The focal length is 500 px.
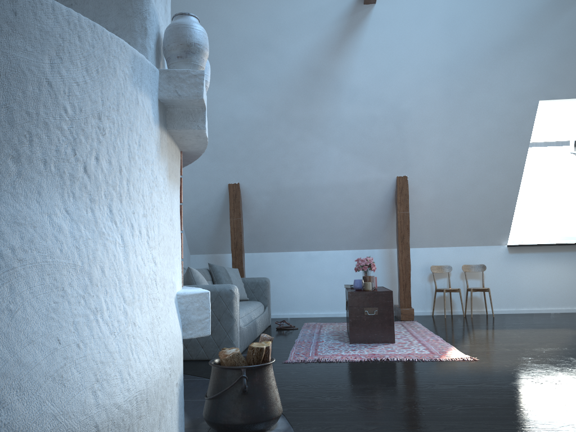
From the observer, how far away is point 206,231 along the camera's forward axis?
716 cm

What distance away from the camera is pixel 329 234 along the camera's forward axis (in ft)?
23.3

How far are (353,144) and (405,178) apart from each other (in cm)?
84

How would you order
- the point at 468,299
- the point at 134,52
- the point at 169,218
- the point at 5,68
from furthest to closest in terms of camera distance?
the point at 468,299, the point at 169,218, the point at 134,52, the point at 5,68

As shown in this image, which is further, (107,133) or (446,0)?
(446,0)

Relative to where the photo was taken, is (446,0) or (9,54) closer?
(9,54)

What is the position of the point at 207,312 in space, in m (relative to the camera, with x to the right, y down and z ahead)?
(-0.37, 0.44, 2.28)

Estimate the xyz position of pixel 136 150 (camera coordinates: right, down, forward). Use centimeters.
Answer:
(-56, -24, 186)

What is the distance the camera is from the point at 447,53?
5.55 m

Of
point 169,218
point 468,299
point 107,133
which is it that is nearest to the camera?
point 107,133

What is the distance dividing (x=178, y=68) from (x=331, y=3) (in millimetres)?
3669

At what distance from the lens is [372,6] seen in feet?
17.4

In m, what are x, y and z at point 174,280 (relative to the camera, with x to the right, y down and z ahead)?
(-0.51, 0.29, 2.22)

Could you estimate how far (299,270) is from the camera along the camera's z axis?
7267 mm

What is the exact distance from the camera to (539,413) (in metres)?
2.46

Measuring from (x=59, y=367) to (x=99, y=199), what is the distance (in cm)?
60

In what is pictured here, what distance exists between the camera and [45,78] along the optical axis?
1.48m

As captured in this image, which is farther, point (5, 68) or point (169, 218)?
point (169, 218)

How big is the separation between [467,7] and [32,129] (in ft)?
16.5

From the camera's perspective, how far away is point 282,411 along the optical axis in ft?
7.92

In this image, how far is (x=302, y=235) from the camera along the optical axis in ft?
23.4

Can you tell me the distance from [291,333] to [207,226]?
2254mm

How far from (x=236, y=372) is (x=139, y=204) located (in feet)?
3.09
